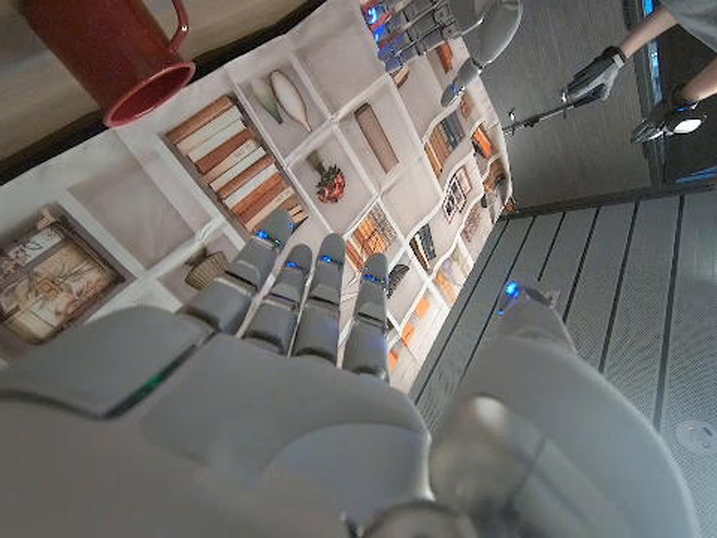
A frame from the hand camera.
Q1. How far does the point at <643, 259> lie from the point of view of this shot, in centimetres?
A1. 162.4 cm

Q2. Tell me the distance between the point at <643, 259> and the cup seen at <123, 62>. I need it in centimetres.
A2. 213.6 cm

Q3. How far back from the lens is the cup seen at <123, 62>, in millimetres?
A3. 277 mm

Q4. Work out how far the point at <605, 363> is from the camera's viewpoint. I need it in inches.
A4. 53.5 in

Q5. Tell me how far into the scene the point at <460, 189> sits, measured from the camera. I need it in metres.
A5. 1.089 m

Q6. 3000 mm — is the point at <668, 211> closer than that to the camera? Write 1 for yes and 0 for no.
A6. 1

